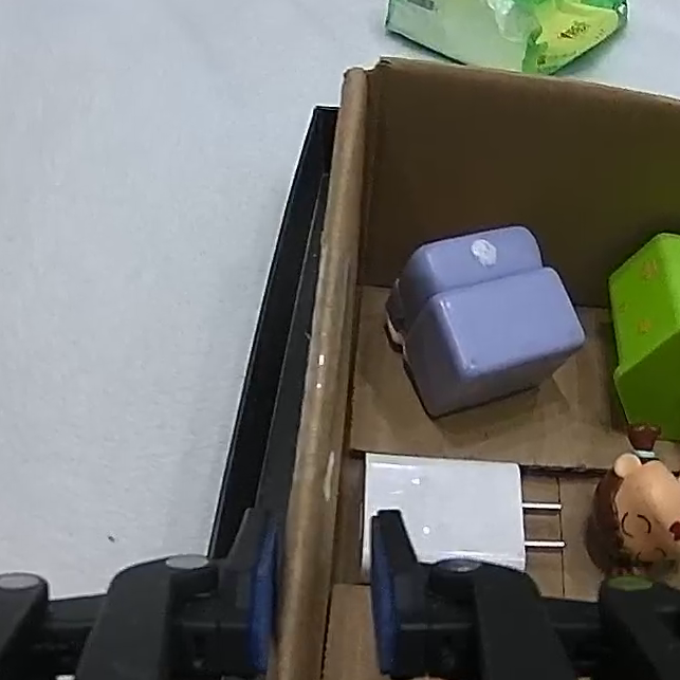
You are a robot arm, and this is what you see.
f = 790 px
If the lilac block @ (486, 340) were pushed directly away from the centre of the photo, which way would it move in the image, left or right? Return JSON. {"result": "right"}
The lilac block @ (486, 340) would end up on which side, left or right, if the picture were turned through 180°? Return JSON. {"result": "left"}
